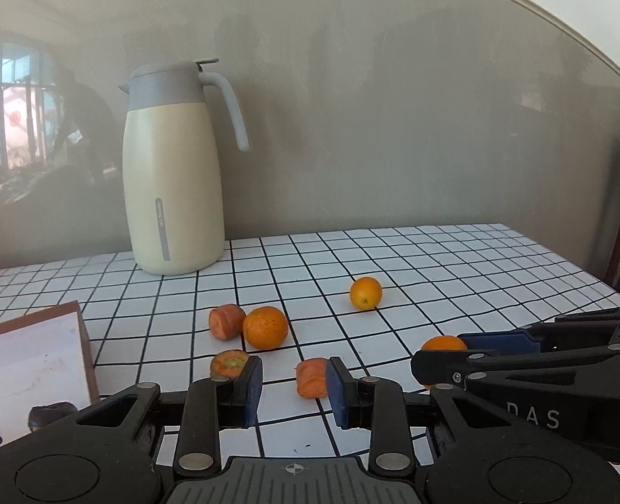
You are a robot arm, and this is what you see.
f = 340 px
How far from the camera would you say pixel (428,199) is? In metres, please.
~0.620 metres
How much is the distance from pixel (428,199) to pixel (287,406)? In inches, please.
~20.2 inches
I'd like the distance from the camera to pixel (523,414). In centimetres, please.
~7.9 centimetres
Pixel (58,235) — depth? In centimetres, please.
~46.6 centimetres
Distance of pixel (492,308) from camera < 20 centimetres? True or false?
False
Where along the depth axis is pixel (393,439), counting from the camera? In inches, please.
~2.6 inches
